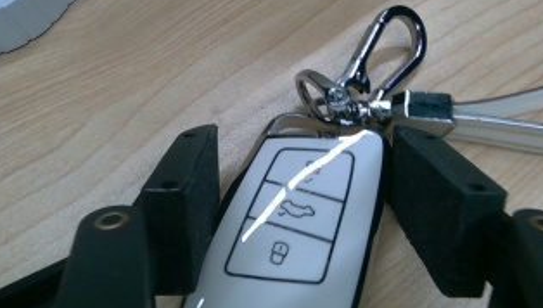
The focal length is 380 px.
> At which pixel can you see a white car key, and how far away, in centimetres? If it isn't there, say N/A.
(300, 218), 8 cm
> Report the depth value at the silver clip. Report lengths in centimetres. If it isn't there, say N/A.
around 13 cm
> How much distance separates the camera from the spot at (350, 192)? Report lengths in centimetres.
around 9 cm
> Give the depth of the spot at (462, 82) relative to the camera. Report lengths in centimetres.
around 12 cm
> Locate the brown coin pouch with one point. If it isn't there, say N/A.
N/A
